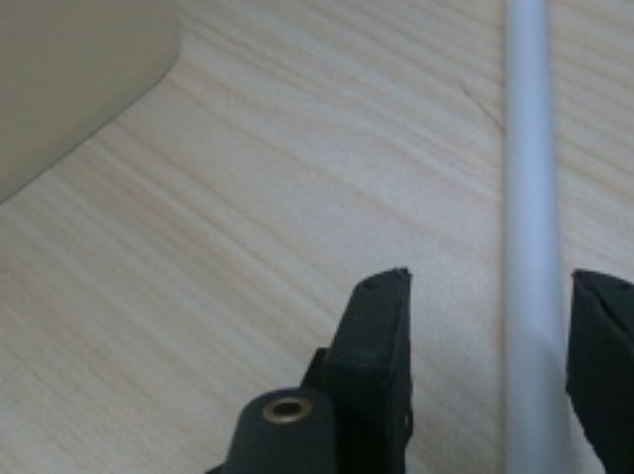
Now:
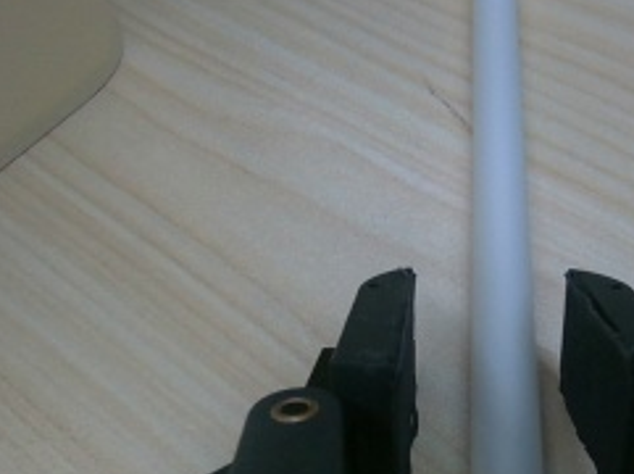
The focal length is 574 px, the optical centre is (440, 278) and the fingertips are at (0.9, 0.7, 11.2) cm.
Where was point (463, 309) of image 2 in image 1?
[497, 295]
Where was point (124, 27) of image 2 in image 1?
[181, 24]
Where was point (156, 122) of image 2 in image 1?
[212, 111]
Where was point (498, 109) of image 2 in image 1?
[530, 111]
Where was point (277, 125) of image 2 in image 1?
[324, 118]
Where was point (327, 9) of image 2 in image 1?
[369, 13]
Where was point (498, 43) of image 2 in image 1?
[529, 51]
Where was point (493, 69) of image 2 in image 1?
[525, 75]
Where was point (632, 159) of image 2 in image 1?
out of view
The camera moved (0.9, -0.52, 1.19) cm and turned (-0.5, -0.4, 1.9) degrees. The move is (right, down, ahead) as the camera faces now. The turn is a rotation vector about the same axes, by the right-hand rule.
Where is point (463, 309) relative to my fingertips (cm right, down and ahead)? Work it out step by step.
Match in image 1: (497, 295)
Lens distortion: small
Without the rotation = (497, 295) rotated by (0.5, 0.4, -1.9) degrees = (501, 288)
Parallax in x = 501 - 463 = 38 px
Pixels from centre = 501 - 440 = 61 px
Depth = (focal length × move right - pixels from centre × move ahead) / parallax = (574 × 0.9 - 61 × 1.19) / 38 = (516.6 - 72.59) / 38 = 444.01 / 38 = 11.7 cm
Right of the camera = (x - centre x) × depth / focal length = (463 - 440) × 11.7 / 574 = 0.5 cm
Down from the camera = (y - centre y) × depth / focal length = (309 - 278) × 11.7 / 574 = 0.6 cm
Offset = (right, down, depth) - fingertips = (0.5, 0.6, 11.7) - (0.9, 0.7, 11.2) = (-0.4, -0.1, 0.5) cm
Between the fingers? yes
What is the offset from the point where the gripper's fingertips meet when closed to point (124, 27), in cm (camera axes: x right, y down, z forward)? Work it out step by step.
Match in image 1: (181, 24)
Lens distortion: small
Without the rotation = (181, 24) rotated by (0.5, 0.4, -1.9) degrees = (176, 27)
Parallax in x = 176 - 124 = 52 px
Pixels from centre = 176 - 440 = -264 px
Depth = (focal length × move right - pixels from centre × move ahead) / parallax = (574 × 0.9 - (-264) × 1.19) / 52 = (516.6 - (-314.16)) / 52 = 830.76 / 52 = 16.0 cm
Right of the camera = (x - centre x) × depth / focal length = (124 - 440) × 16.0 / 574 = -8.8 cm
Down from the camera = (y - centre y) × depth / focal length = (27 - 278) × 16.0 / 574 = -7.0 cm
Offset = (right, down, depth) - fingertips = (-8.8, -7.0, 16.0) - (0.9, 0.7, 11.2) = (-9.7, -7.7, 4.8) cm
Between the fingers? no
